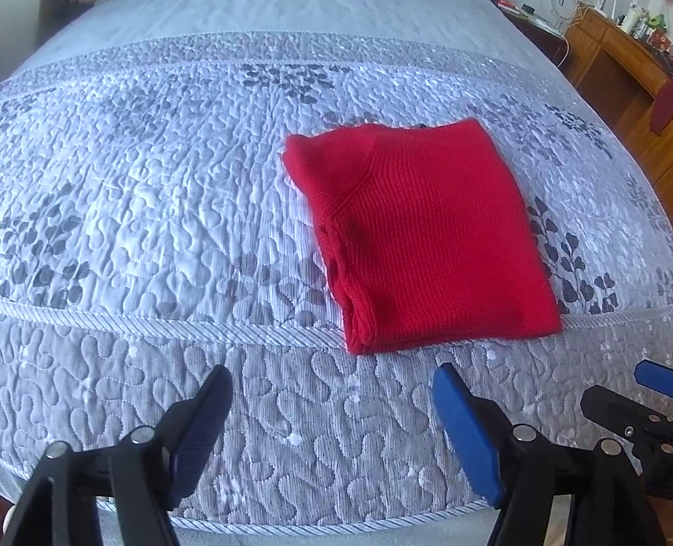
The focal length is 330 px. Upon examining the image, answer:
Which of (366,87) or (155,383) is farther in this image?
(366,87)

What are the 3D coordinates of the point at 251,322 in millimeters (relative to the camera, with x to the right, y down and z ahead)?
(-68, 40, 257)

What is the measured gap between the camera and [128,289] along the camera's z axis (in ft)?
0.821

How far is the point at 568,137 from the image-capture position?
0.489m

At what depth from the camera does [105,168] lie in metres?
0.335

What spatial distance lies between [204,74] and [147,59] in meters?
0.169

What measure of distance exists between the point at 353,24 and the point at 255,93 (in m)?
0.384

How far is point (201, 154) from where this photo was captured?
35.3 centimetres

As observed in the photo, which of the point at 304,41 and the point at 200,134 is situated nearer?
the point at 200,134

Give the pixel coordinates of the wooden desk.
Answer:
[643, 56]

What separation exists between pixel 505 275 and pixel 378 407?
0.521ft

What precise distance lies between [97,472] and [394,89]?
1.943ft

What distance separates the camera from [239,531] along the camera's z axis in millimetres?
175

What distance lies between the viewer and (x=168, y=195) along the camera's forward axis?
0.311m

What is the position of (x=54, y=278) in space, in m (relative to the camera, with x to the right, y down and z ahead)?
(-0.287, 0.004, 0.244)

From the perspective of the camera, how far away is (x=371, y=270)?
0.264 metres

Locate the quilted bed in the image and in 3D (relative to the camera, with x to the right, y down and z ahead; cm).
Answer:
(119, 195), at (-24.7, -9.0, 30.9)

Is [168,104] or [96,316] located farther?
[168,104]

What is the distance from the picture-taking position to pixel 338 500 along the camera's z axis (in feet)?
0.646

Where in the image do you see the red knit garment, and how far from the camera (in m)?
[421, 233], 0.284 m
